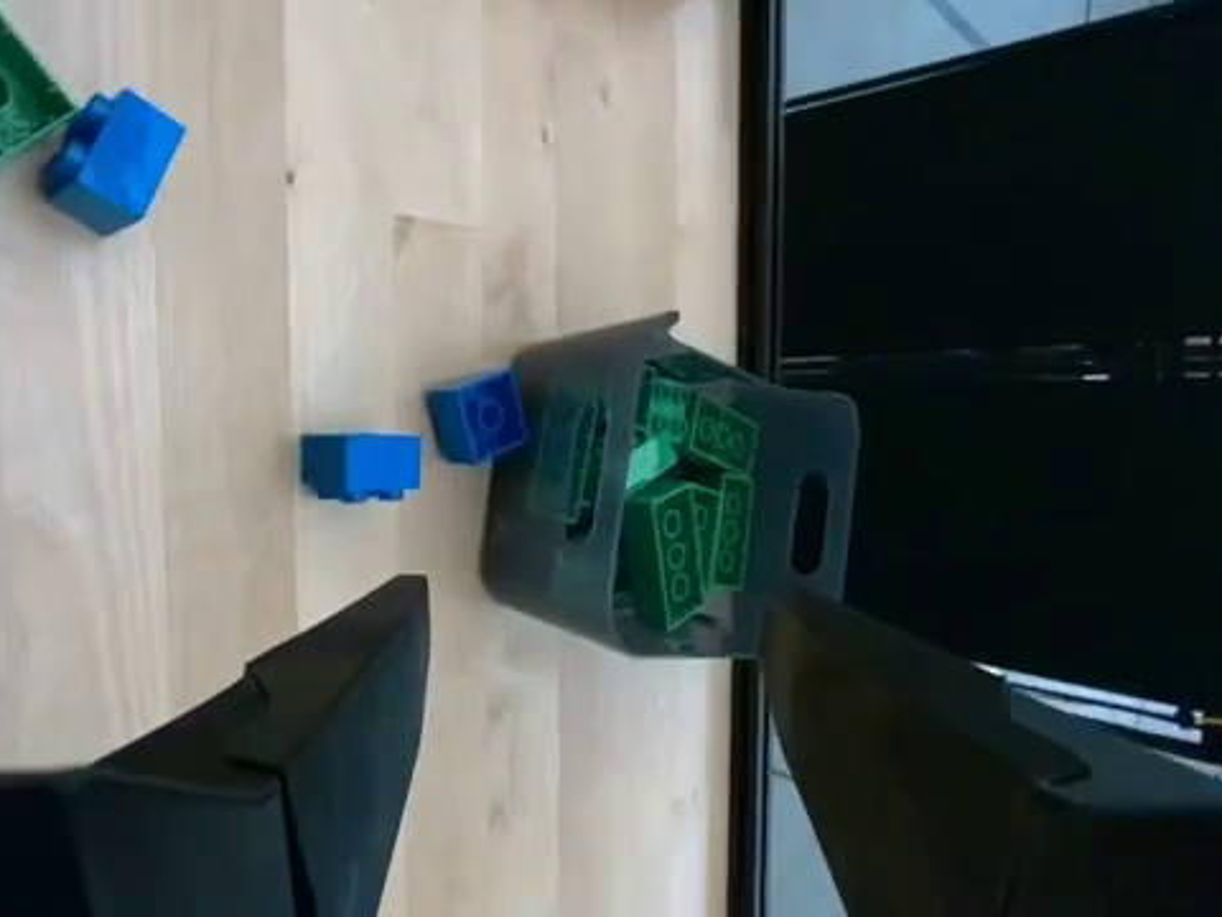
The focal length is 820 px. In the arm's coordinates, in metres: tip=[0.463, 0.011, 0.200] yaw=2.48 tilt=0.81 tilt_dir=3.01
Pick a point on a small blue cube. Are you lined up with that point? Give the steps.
Small blue cube: pixel (115, 156)
Spot straight below the gripper: (124, 525)
Offset right in the image ≈ -0.015 m
Offset up in the image ≈ 0.107 m
Image right, in the arm's axes = (cos(yaw), sin(yaw)) = (cos(2.48), sin(2.48)) = (-0.789, 0.614)
Image up, in the arm's axes = (-sin(yaw), cos(yaw)) = (-0.614, -0.789)
Move = offset right * image right + offset up * image up = -0.015 * (-0.789, 0.614) + 0.107 * (-0.614, -0.789) = (-0.054, -0.094) m
Goal = tip + move = (0.463, 0.011) + (-0.054, -0.094) = (0.409, -0.083) m
Distance to move = sqrt((-0.054)^2 + (-0.094)^2) = 0.108 m
Lined up (within 0.02 m)? 0.108 >= 0.02, so no
